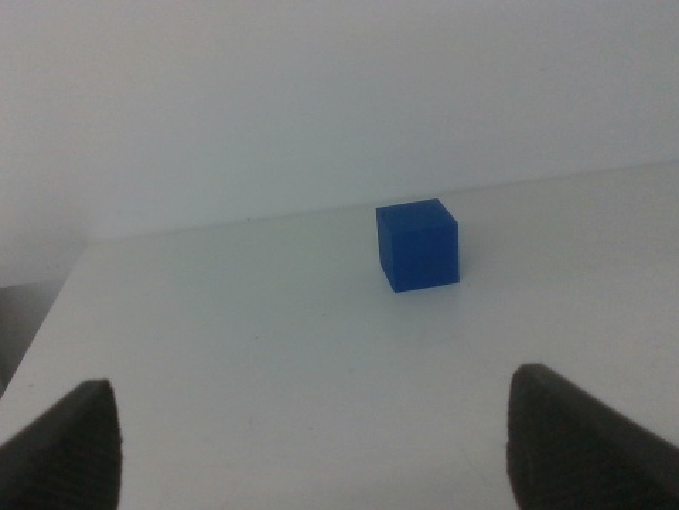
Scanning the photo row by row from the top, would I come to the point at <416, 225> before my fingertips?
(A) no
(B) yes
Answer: B
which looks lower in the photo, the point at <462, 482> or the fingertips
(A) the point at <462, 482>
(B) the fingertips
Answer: A
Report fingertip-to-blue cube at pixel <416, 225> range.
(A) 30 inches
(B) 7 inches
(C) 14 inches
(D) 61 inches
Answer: C
